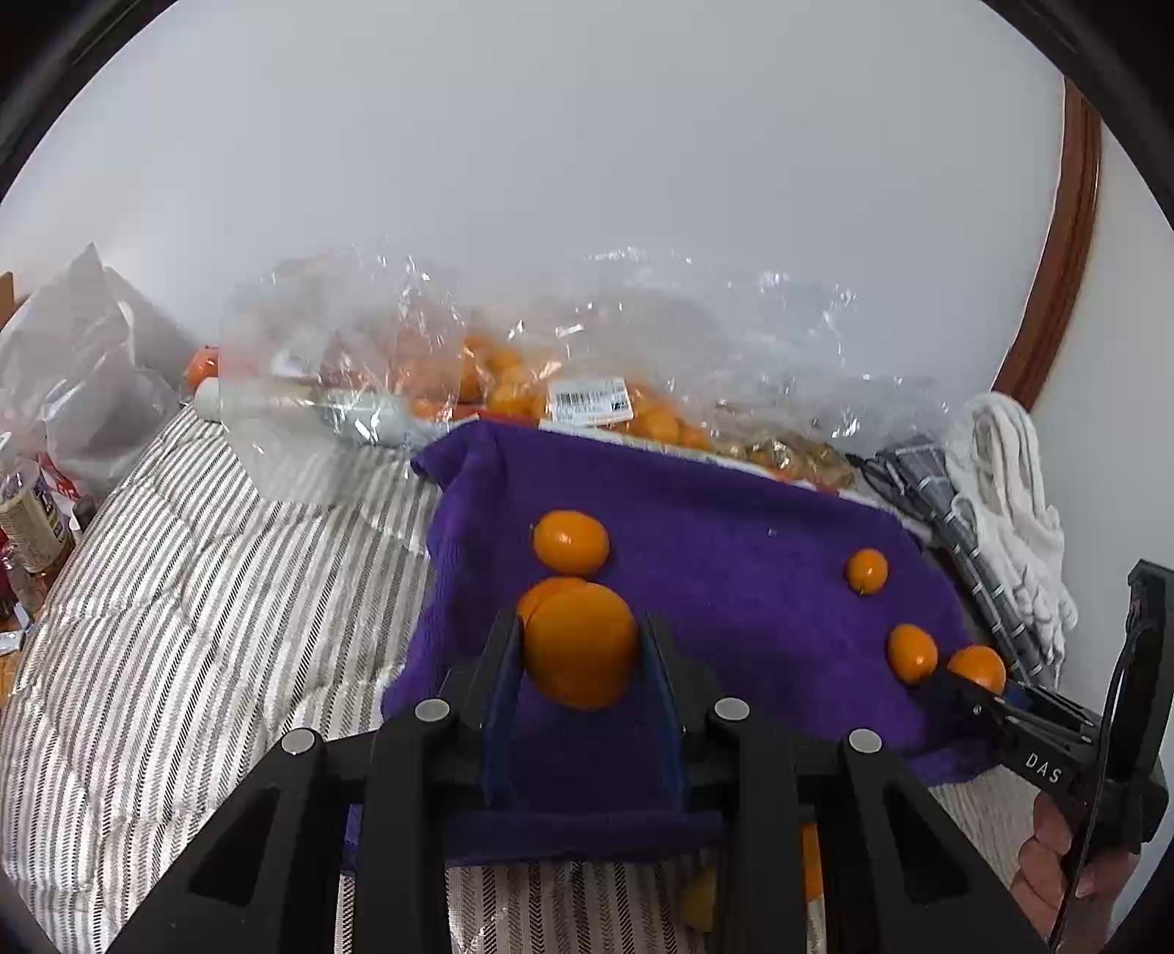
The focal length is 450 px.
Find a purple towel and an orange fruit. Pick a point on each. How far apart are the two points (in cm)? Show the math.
Purple towel: pixel (739, 558), depth ≈ 26.7 cm
Orange fruit: pixel (569, 541), depth ≈ 20.8 cm
Offset across the image ≈ 10.5 cm
Depth offset = 26.7 - 20.8 = 5.9 cm
Straight-line distance = √(offset across the image² + depth offset²) = √(10.5² + 5.9²) = 12.0 cm
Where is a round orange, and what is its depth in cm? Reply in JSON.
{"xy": [910, 647], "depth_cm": 21.0}
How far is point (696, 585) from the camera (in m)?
0.24
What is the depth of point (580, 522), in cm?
21.3
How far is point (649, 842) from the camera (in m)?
0.11
